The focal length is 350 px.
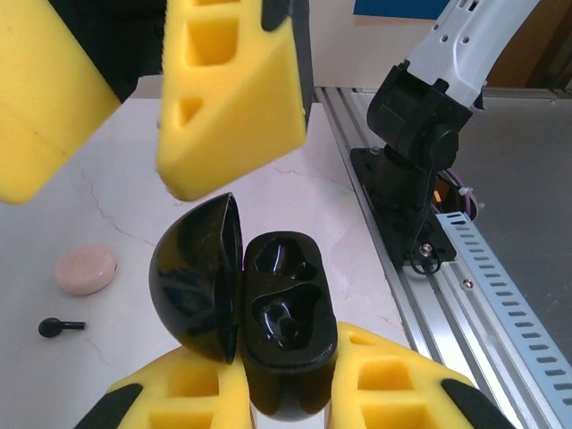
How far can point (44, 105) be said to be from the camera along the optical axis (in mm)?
93

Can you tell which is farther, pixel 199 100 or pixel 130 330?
pixel 130 330

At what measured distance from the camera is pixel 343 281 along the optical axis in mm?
340

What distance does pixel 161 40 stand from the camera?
0.414ft

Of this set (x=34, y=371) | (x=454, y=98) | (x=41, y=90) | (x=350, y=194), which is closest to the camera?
(x=41, y=90)

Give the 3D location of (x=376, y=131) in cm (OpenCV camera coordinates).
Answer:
(9.1, -8.1, 35.5)

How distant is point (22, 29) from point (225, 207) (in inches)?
2.70

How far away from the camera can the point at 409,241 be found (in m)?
0.367

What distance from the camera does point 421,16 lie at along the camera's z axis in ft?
1.907

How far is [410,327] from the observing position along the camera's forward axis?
0.311m

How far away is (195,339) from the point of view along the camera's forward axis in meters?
0.064

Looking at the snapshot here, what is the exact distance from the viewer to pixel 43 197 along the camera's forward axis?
1.267 feet

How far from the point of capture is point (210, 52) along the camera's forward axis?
0.074 meters

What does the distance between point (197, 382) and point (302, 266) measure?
0.037m

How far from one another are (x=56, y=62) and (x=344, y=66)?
1.987 feet

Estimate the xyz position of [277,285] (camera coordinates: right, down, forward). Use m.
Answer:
(-0.002, 0.017, 0.080)

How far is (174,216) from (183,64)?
0.331 m

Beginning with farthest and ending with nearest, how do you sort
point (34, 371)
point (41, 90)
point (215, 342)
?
point (34, 371), point (41, 90), point (215, 342)

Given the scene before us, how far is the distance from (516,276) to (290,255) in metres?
0.367

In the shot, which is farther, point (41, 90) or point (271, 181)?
point (271, 181)

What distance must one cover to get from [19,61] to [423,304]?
335 millimetres

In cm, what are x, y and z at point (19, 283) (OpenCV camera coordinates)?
(-23.7, 6.3, 30.8)

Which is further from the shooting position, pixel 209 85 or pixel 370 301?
pixel 370 301
